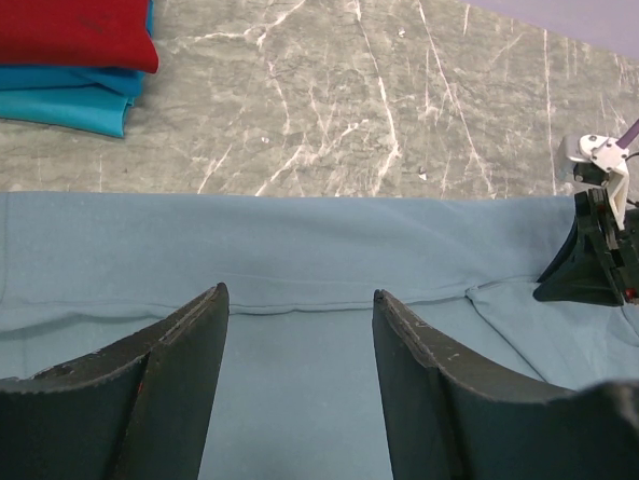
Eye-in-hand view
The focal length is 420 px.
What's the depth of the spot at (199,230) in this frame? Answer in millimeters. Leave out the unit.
347
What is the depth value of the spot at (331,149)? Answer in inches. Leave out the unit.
16.8
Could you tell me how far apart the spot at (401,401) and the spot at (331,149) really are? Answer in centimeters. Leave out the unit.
35.4
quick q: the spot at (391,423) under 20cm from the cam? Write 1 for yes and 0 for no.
1
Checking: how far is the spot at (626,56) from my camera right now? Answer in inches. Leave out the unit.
28.5
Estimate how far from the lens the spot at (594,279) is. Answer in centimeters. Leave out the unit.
40.0
